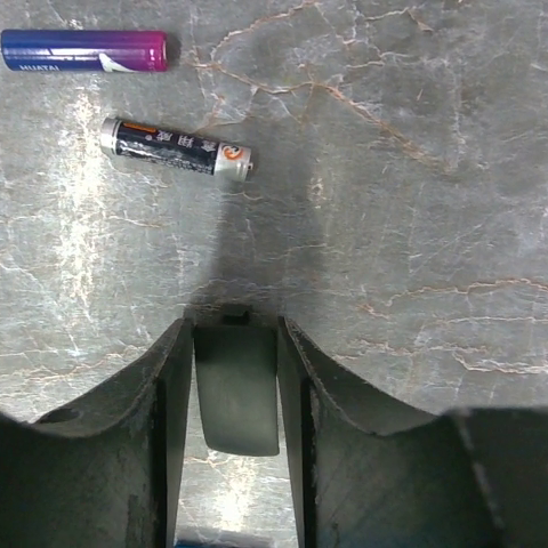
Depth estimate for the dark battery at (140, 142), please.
12.4 cm

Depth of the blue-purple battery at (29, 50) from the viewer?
11.6 cm

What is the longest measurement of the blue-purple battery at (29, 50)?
4.3 cm

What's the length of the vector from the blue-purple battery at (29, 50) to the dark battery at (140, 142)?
3.6 cm

